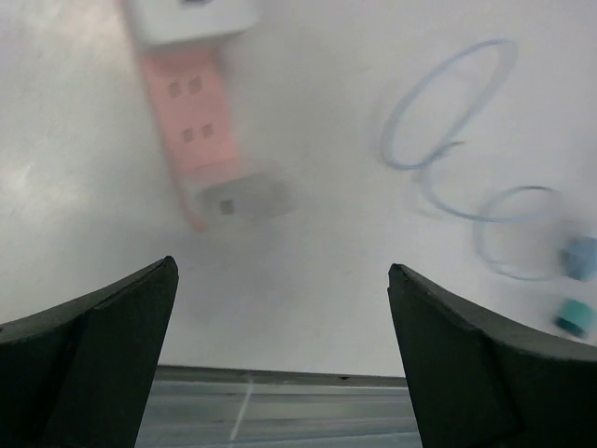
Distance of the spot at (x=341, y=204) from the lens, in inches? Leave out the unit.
12.7
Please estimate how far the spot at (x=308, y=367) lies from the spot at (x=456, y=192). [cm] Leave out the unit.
23.2
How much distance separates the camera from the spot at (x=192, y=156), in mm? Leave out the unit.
235
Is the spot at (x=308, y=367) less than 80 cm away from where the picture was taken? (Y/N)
Y
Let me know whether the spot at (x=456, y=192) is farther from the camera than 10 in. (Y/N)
Y
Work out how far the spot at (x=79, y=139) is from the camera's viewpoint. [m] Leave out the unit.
0.232
